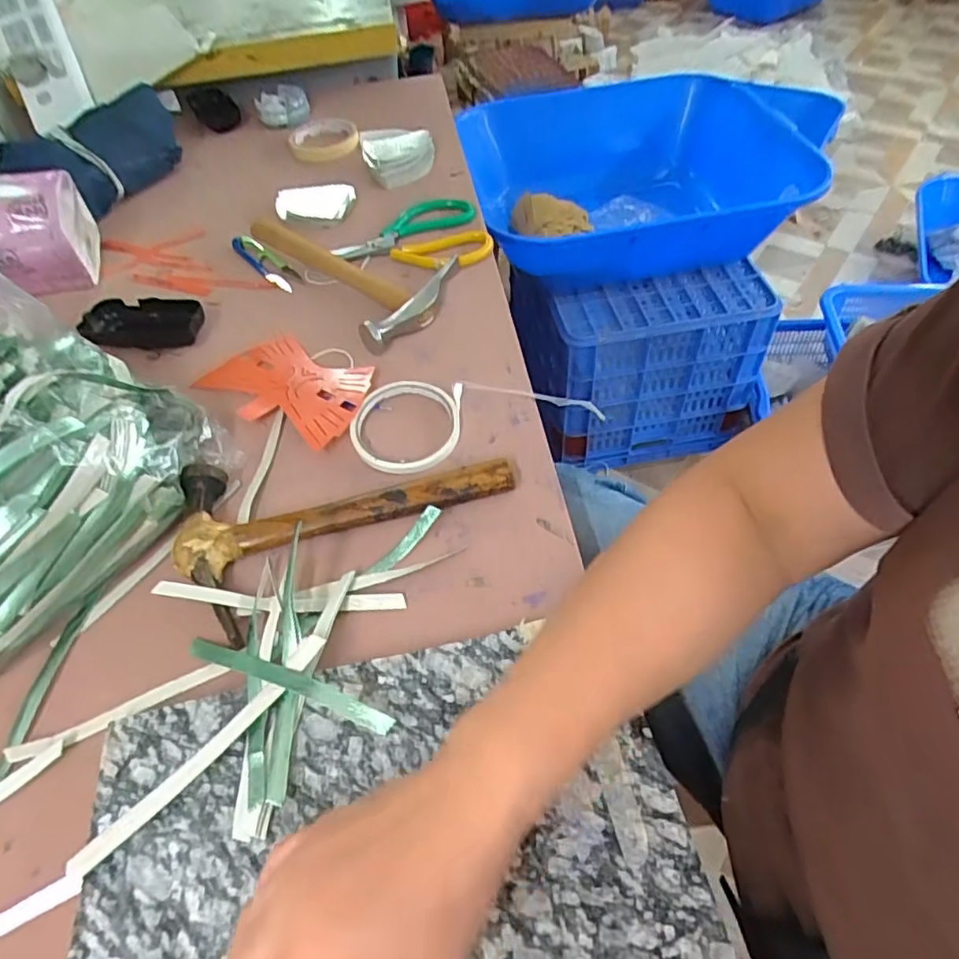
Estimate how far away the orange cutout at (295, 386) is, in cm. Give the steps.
Edge pixels: (211, 370), (347, 430)
Actual span ≈ 13.0 cm
Apparent span = √((347 − 211)² + (430 − 370)²) = 149 px
Focal length ≈ 600 px
Distance = focal length × actual span ÷ apparent span = 600 × 13.0 ÷ 149 = 52.3 cm
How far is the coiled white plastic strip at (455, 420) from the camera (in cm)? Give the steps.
Edge pixels: (369, 467), (594, 404)
Actual span ≈ 19.0 cm
Apparent span = √((594 − 369)² + (467 − 404)²) = 234 px
Distance = focal length × actual span ÷ apparent span = 600 × 19.0 ÷ 234 = 48.7 cm
